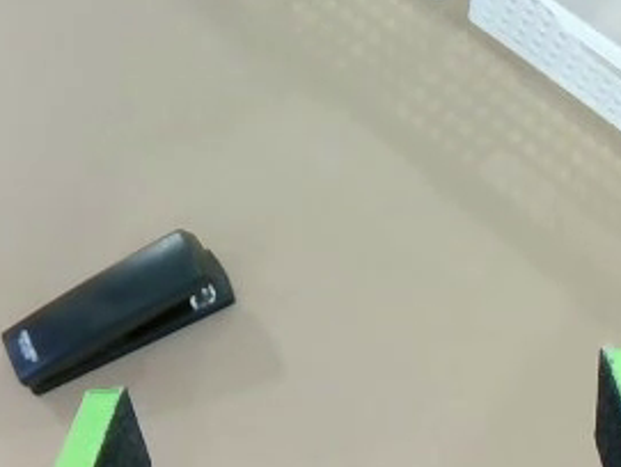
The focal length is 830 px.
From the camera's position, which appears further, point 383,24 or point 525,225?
point 383,24

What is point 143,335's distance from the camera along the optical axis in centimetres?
42.3

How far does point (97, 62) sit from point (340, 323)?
0.22 meters

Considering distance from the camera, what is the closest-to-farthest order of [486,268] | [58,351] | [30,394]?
[58,351], [30,394], [486,268]

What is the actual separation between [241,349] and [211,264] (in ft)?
0.17

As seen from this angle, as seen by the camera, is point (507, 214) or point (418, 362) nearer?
point (418, 362)

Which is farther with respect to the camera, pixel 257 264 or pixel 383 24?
pixel 383 24

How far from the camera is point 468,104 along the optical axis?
49.0 centimetres

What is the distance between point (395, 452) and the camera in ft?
1.39

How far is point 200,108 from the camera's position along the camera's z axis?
1.591 ft

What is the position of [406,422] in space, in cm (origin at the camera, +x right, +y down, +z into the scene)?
(5.0, 10.0, 43.0)

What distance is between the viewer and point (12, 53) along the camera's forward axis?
495 millimetres

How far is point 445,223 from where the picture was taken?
465mm

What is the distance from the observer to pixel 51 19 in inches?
19.83

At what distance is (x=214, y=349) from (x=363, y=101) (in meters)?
0.17

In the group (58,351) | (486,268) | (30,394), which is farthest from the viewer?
(486,268)

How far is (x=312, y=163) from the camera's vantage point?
1.558ft

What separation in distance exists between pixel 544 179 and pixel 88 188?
265 mm

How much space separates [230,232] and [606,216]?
0.22m

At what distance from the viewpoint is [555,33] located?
449mm

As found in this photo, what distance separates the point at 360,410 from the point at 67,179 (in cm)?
21.1

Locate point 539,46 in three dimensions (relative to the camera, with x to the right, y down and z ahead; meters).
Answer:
(0.137, -0.110, 0.476)

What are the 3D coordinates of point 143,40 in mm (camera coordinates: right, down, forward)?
(-104, -119, 500)
